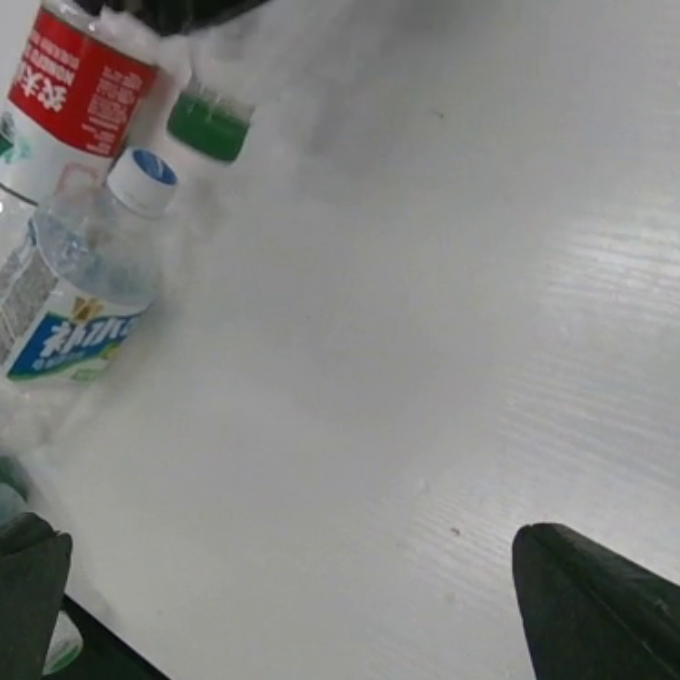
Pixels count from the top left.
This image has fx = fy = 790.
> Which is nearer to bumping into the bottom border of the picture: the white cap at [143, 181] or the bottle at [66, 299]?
the bottle
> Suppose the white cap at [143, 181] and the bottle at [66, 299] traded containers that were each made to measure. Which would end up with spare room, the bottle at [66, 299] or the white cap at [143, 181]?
the white cap
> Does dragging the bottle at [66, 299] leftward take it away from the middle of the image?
yes
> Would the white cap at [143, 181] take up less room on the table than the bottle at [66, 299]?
yes
